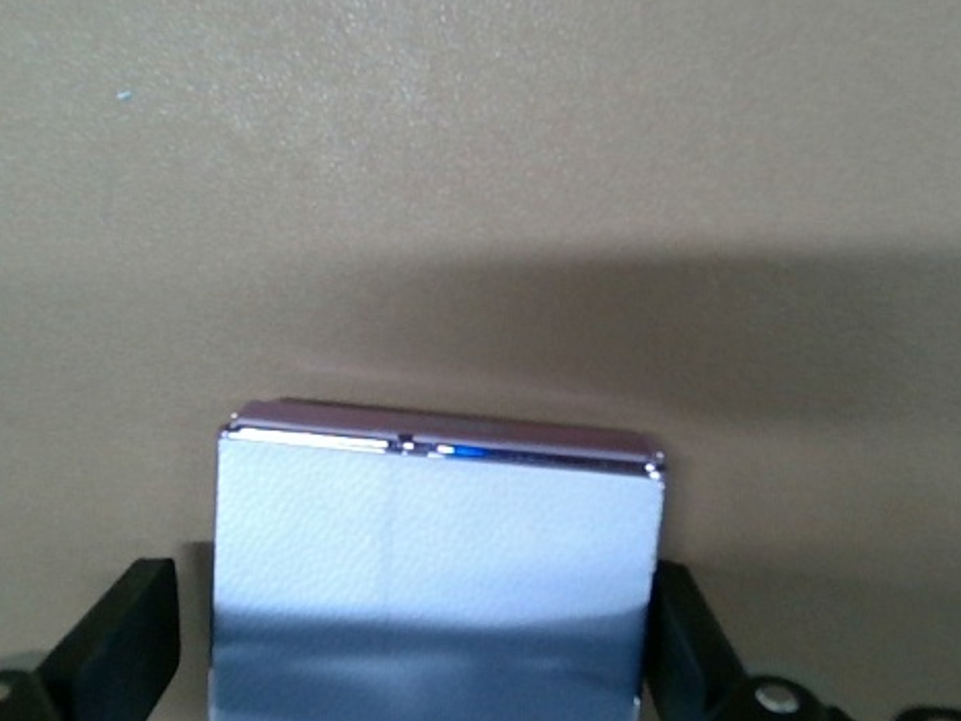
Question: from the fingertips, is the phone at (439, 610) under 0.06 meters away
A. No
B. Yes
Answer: B

